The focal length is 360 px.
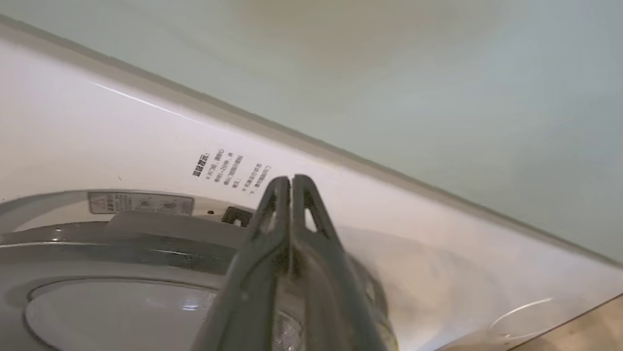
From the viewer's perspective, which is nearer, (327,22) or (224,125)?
(327,22)

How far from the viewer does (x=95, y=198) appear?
0.737 feet

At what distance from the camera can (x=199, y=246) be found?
0.205 m

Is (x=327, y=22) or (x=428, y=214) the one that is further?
(x=428, y=214)

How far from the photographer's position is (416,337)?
44.2 centimetres

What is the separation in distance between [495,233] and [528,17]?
186 millimetres

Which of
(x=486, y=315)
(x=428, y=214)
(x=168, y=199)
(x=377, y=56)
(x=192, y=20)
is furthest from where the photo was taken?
(x=486, y=315)

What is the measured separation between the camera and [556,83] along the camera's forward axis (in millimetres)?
191

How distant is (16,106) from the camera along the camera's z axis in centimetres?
16.9

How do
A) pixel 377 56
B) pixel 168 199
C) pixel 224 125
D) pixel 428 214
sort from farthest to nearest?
1. pixel 428 214
2. pixel 168 199
3. pixel 224 125
4. pixel 377 56

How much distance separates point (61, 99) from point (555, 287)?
45.8 cm

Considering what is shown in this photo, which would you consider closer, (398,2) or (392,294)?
(398,2)

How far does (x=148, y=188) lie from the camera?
22.2 centimetres

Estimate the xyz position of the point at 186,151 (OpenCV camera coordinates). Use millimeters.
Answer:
(-73, -13, 202)

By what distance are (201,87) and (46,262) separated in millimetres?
149

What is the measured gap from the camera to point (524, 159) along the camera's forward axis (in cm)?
23.2

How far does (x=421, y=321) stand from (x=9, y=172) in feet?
1.324

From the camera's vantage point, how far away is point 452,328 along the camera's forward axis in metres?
0.431

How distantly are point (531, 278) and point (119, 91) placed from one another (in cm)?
38.9

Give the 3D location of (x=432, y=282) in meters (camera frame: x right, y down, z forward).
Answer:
(0.112, 0.099, 0.344)

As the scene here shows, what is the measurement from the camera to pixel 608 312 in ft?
1.459

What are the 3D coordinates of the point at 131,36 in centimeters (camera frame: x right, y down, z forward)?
(-8.1, -6.2, 14.9)

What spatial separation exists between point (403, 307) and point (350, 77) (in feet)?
0.938
